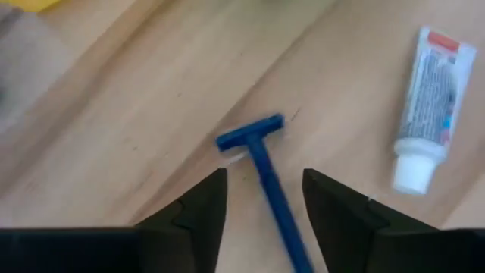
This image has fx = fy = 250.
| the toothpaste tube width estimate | 0.032 metres. |
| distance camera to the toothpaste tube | 0.138 metres. |
